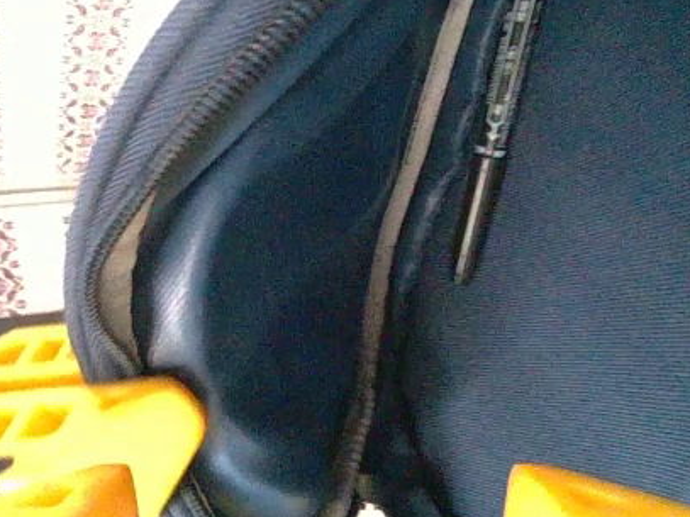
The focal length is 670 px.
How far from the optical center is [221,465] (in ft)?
0.487

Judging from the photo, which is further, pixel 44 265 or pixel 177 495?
pixel 44 265

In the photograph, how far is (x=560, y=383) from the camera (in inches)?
7.76

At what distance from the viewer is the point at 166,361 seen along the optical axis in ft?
0.457

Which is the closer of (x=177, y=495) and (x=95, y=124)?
(x=177, y=495)

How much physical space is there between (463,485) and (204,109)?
0.584 feet

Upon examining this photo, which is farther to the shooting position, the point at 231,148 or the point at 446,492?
the point at 446,492

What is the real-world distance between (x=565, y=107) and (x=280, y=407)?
11.2 cm

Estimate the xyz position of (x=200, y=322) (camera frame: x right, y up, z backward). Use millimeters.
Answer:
(-29, -13, -134)

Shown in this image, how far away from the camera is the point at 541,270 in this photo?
19.9 centimetres

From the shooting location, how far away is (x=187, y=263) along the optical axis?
128mm

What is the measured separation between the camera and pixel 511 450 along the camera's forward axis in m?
0.215

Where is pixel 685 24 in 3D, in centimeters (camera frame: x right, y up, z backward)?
(7.9, 5.4, -15.6)

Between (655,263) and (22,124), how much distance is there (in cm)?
79.0

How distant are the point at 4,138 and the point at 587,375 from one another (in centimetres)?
79.8

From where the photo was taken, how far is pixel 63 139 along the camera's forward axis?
834mm

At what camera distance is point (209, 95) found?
0.103 m
